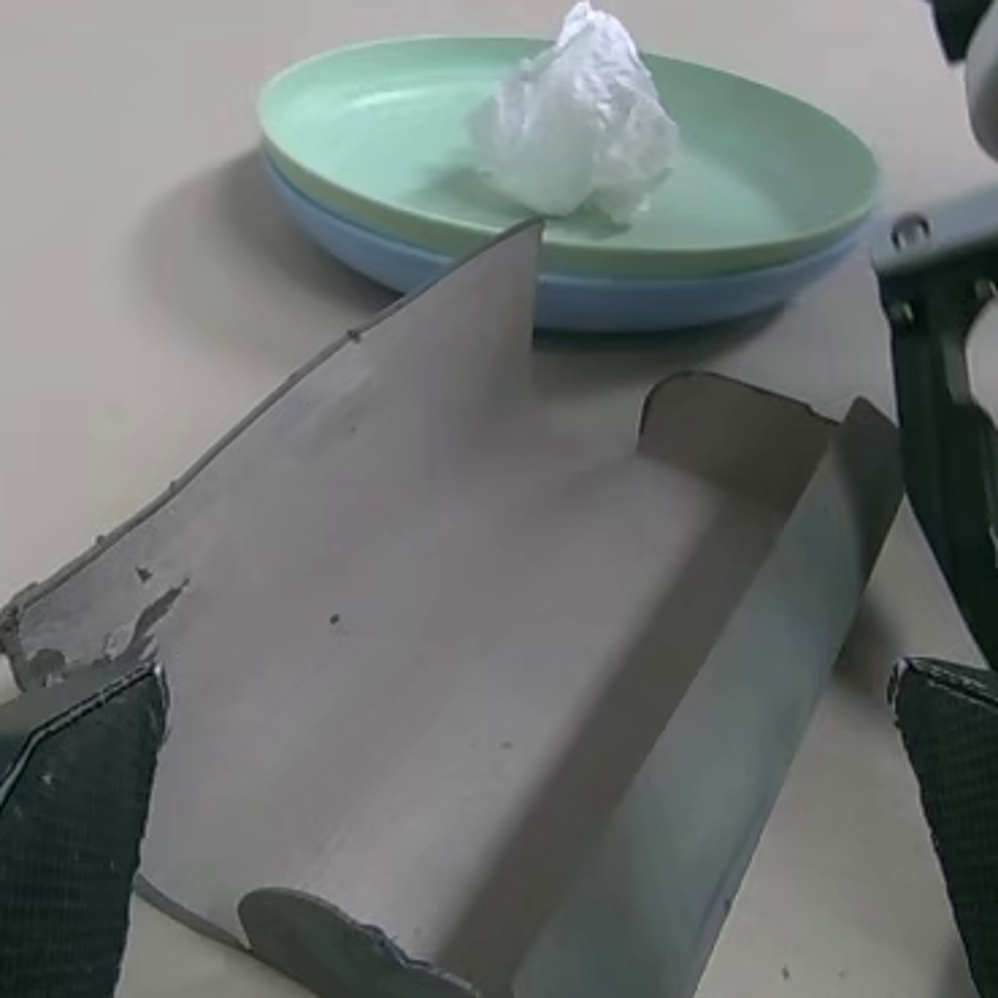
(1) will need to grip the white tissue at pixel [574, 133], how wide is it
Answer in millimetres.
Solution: Best guess: 53 mm.
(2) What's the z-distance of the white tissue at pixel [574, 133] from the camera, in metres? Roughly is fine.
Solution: Somewhere near 0.30 m.
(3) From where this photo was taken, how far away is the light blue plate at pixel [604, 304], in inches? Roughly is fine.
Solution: Its depth is about 11 in.
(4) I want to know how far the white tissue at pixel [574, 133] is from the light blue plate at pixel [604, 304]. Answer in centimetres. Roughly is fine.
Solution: About 6 cm, straight-line.
